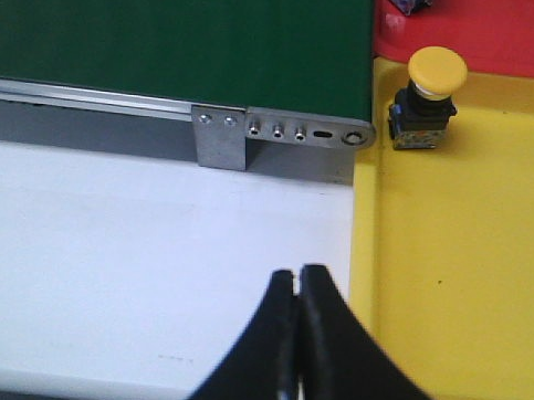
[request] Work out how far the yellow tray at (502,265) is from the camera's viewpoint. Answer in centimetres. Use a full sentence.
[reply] Seen from the camera, the yellow tray at (502,265) lies at a depth of 35.8 centimetres.
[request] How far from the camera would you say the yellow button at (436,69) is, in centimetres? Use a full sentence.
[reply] The camera sees the yellow button at (436,69) at a depth of 34.5 centimetres.
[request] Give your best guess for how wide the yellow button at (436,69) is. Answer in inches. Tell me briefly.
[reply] Edge to edge, the yellow button at (436,69) spans 1.4 inches.
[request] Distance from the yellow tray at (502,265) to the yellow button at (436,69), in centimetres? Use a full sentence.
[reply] A string stretched from the yellow button at (436,69) to the yellow tray at (502,265) would measure 13.5 centimetres.
